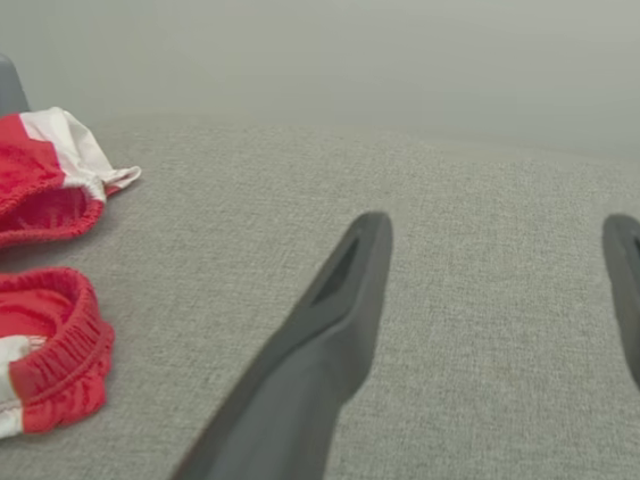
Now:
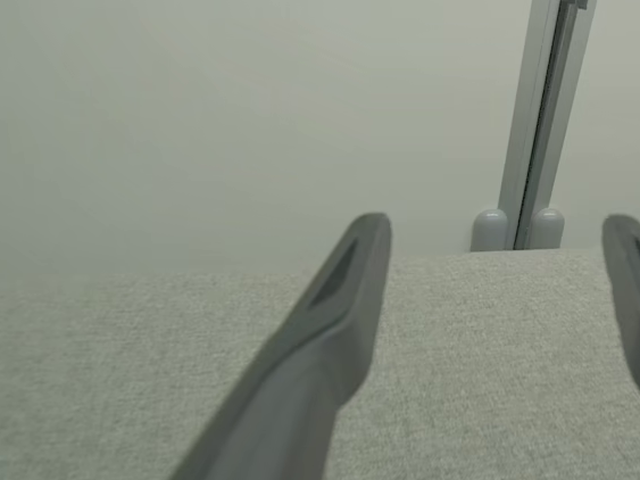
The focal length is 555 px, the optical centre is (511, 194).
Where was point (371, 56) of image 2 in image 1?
out of view
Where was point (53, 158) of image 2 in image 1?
[416, 67]
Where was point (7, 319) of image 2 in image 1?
[467, 155]
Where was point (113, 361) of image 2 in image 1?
[533, 185]
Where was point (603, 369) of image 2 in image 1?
out of view
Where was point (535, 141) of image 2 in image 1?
out of view
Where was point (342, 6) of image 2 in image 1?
out of view
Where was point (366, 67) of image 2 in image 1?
out of view
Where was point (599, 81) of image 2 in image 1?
out of view
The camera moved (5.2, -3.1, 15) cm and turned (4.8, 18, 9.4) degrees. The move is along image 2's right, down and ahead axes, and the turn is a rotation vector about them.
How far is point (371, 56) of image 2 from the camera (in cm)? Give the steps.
Same point in image 1: out of view, so can't triangulate
Depth ≈ 50.5 cm
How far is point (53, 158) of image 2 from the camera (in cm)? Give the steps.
Same point in image 1: (416, 67)
Lens distortion: too large to triangulate
Depth ≈ 46.4 cm
